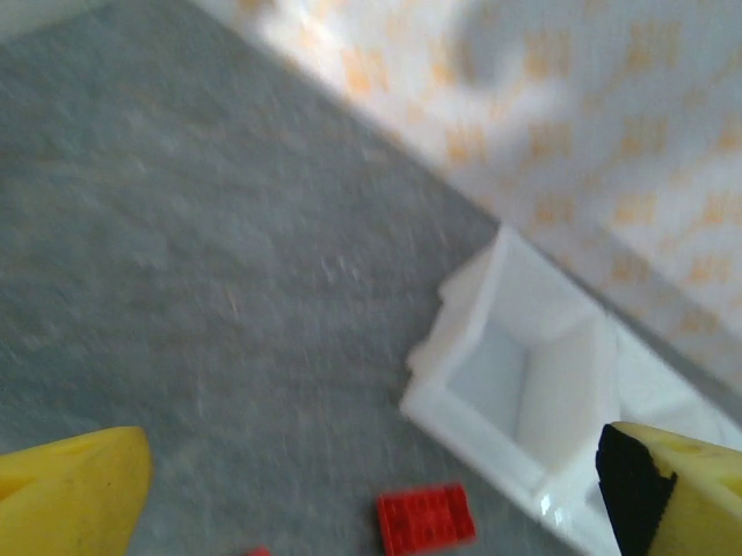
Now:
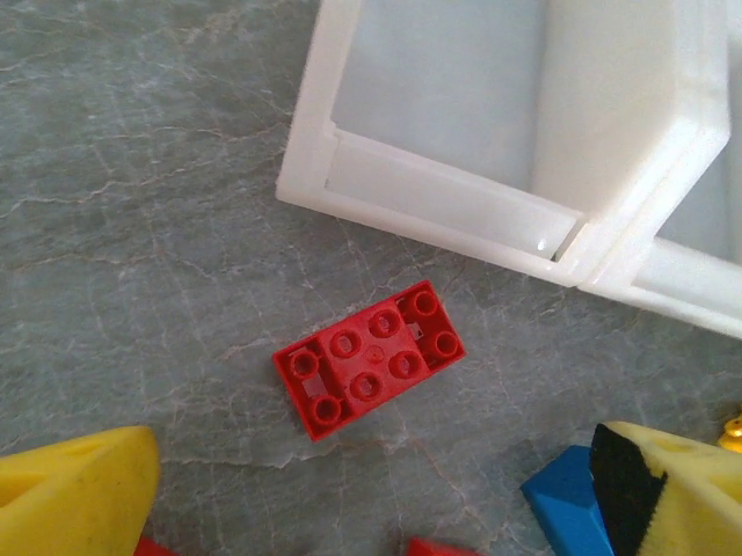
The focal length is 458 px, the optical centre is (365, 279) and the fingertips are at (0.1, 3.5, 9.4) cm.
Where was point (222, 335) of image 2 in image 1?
[342, 478]
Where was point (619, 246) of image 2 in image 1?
[566, 498]
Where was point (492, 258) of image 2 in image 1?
[495, 482]
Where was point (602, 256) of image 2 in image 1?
[556, 502]
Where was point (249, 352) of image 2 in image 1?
[355, 495]
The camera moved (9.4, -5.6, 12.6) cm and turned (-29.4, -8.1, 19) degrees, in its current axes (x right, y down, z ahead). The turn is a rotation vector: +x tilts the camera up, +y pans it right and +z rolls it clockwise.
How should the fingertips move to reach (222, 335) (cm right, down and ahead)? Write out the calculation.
Match in image 1: (342, 478)
Lens distortion: small
Without the rotation = (342, 478) rotated by (29.4, 8.1, -19) degrees = (430, 222)
Shift in x = 430 - 222 = 208 px
Pixels from centre = 430 - 365 = 65 px
Depth = (focal length · move right - pixels from centre · move ahead) / shift = (458 · 9.4 - 65 · 12.6) / 208 = (4305.2 - 819) / 208 = 3486.2 / 208 = 16.8 cm
Right of the camera = (x - centre x) · depth / focal length = (222 - 365) · 16.8 / 458 = -5.2 cm
Down from the camera = (y - centre y) · depth / focal length = (335 - 279) · 16.8 / 458 = 2.1 cm
From the fingertips = (right, down, depth) - fingertips = (-5.2, 2.1, 16.8) - (0.1, 3.5, 9.4) = (-5.3, -1.4, 7.4) cm
Is that point where the fingertips would close? no
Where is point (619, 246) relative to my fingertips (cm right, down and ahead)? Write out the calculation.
Match in image 1: (566, 498)
Lens distortion: small
Without the rotation = (566, 498) rotated by (29.4, 8.1, -19) degrees = (656, 171)
Shift in y = 171 - 246 = -75 px
Pixels from centre = 171 - 279 = -108 px
Depth = (focal length · move down - pixels from centre · move ahead) / shift = (458 · (-5.6) - (-108) · 12.6) / (-75) = (-2564.8 - (-1360.8)) / (-75) = -1204 / (-75) = 16.1 cm
Right of the camera = (x - centre x) · depth / focal length = (619 - 365) · 16.1 / 458 = 8.9 cm
Down from the camera = (y - centre y) · depth / focal length = (246 - 279) · 16.1 / 458 = -1.2 cm
From the fingertips = (right, down, depth) - fingertips = (8.9, -1.2, 16.1) - (0.1, 3.5, 9.4) = (8.8, -4.7, 6.7) cm
Is that point where the fingertips would close? no
